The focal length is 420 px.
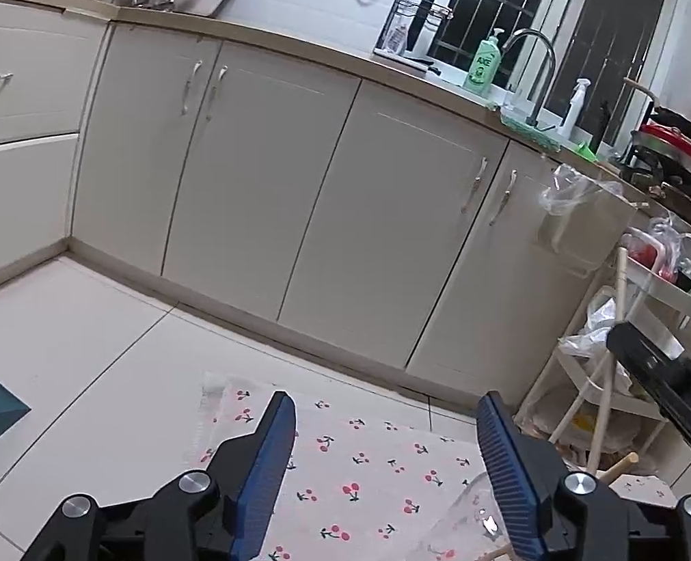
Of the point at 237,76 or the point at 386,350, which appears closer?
the point at 237,76

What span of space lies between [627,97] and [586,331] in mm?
1195

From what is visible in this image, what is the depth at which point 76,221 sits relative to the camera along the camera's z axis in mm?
1134

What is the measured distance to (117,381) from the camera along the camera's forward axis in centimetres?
82.8

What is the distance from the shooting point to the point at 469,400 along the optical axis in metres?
1.15

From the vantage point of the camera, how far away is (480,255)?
992mm

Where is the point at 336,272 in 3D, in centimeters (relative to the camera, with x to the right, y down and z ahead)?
(-2.3, -2.1, 107.6)

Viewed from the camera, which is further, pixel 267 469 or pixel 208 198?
pixel 208 198

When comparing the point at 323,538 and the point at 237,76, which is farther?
the point at 237,76

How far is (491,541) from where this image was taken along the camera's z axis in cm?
16.6

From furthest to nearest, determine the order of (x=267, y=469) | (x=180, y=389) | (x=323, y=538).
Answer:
(x=180, y=389) > (x=323, y=538) > (x=267, y=469)

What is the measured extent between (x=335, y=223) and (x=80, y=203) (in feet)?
2.67

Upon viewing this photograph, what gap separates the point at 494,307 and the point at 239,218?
0.69 m

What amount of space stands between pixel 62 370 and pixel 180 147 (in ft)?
2.04

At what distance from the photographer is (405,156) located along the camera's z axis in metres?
0.95

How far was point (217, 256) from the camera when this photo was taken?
1108 millimetres

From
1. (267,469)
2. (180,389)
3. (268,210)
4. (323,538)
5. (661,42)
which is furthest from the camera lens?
(661,42)

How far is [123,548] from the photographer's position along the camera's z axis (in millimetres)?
65

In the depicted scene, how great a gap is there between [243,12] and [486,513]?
168.8 centimetres

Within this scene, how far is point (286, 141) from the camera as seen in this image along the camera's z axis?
973 mm

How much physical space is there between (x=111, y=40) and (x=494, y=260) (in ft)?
4.02

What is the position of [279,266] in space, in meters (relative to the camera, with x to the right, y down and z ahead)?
(-0.172, -0.036, 1.094)

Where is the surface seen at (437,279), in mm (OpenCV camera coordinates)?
(229, -2, 1040)
